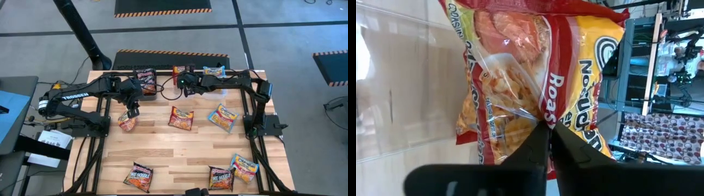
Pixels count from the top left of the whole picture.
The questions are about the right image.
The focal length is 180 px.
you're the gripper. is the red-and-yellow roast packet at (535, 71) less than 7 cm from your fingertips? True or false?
True.
